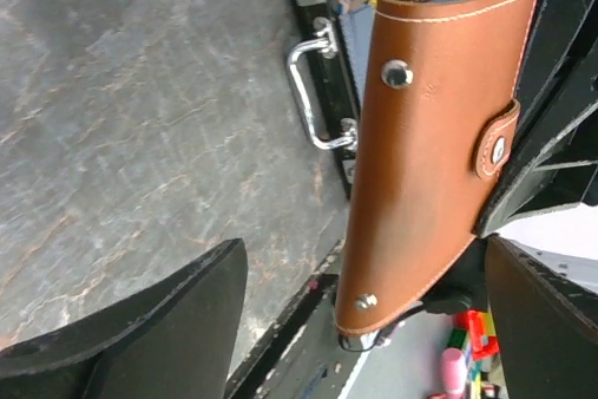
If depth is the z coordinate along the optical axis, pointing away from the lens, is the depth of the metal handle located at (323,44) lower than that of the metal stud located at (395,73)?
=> No.
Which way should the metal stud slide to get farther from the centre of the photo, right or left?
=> Right.
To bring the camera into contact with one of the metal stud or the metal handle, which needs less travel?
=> The metal stud.
